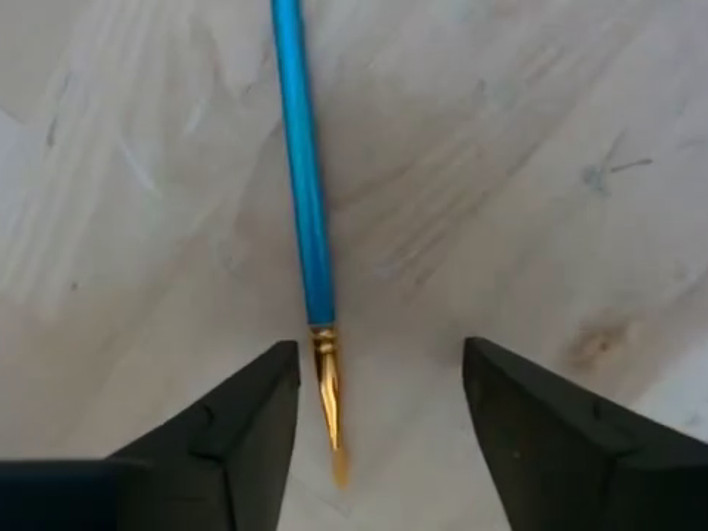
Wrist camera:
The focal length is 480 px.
### Which is nearer to us in this shot, pixel x=339, y=460 or pixel x=676, y=441?
pixel x=676, y=441

### What depth would a depth sensor at the camera report for pixel x=309, y=444 (centimeters)?
13.1

### How far off is pixel x=441, y=61 from whoever took this picture (centimeters)?
10.1

### What is the depth value of pixel x=658, y=314 (centimeters)?
11.3

### how far away is pixel x=309, y=444 from pixel x=658, y=314
I need it in centimeters.
9.3

### How far away from the viewer does pixel x=31, y=115 sit (centimeters)?
11.0

### Determine the distance from pixel x=676, y=441 to pixel x=441, y=61. I need it in centimeters.
7.9

### distance camera pixel x=406, y=46
I need it in centimeters.
10.0

